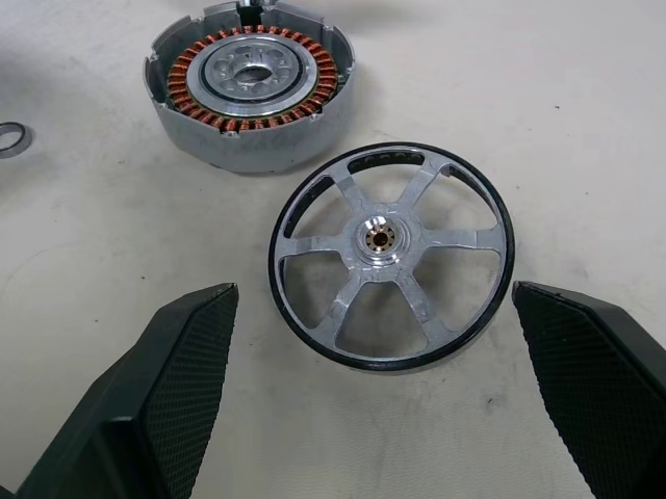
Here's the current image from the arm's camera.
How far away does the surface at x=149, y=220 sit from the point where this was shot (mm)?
164
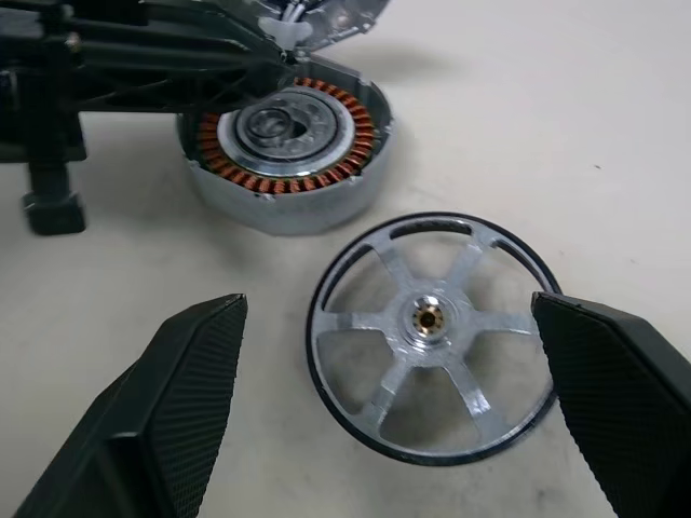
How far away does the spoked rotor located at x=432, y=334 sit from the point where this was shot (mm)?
131
